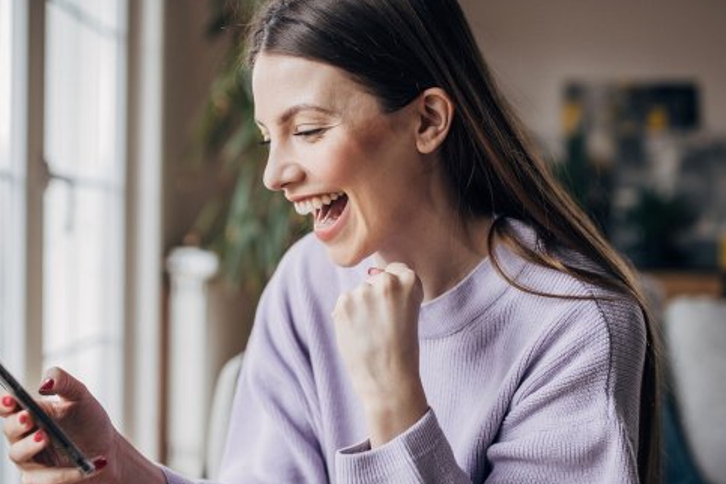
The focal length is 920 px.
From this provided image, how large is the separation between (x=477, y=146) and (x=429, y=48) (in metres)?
0.14

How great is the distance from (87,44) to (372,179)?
1.72 metres

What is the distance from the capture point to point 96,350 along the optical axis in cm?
267

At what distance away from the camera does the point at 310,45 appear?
1.05 m

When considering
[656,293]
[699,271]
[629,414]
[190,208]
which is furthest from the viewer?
[699,271]

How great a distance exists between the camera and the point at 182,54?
12.0ft

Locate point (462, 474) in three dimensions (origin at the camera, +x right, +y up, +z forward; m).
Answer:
(0.11, -0.25, 0.98)

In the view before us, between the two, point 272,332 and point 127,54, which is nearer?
point 272,332

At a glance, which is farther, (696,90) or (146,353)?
(696,90)

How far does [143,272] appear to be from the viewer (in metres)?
2.94

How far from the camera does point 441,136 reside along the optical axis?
1088 mm

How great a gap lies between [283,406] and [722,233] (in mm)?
4502

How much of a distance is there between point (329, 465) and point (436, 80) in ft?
1.72

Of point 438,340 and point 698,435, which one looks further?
point 698,435

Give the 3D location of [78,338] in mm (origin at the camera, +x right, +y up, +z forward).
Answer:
(-762, -260, 2487)

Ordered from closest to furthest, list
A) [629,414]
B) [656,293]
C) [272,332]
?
[629,414]
[272,332]
[656,293]

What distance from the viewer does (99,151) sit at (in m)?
2.71

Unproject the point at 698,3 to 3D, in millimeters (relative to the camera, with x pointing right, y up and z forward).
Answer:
(1907, 1356, 5234)

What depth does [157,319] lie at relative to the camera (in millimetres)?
2941

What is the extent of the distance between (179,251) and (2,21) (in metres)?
1.39

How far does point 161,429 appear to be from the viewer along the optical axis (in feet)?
10.6

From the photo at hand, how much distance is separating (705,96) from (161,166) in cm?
348

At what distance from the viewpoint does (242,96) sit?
3076 millimetres
